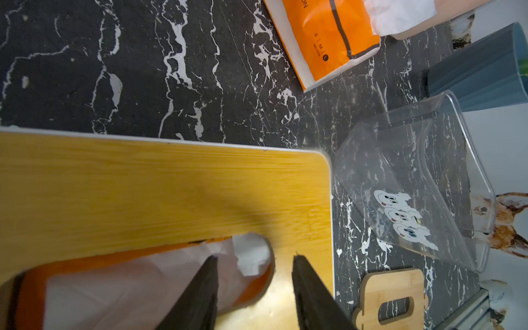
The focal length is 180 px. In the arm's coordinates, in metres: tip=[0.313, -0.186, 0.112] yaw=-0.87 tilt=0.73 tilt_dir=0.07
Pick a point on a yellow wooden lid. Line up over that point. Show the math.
Yellow wooden lid: at (171, 185)
Where the gripper would land: (250, 258)
Offset right in the picture ≈ -0.042 m
Offset up in the picture ≈ 0.039 m
Picture right, in the arm's axes = (cos(yaw), sin(yaw)) = (cos(-0.87), sin(-0.87)) = (0.645, -0.764)
Picture up, in the arm's axes = (-sin(yaw), cos(yaw)) = (0.764, 0.645)
Move = offset right × picture right + offset up × picture up = -0.042 × (0.645, -0.764) + 0.039 × (0.764, 0.645) = (0.003, 0.057) m
Goal = tip + move = (0.313, -0.186) + (0.003, 0.057) = (0.316, -0.129) m
Distance to move = √(0.003² + 0.057²) = 0.057 m
Lined up to begin with (within 0.02 m)? 0.057 ≥ 0.02, so no
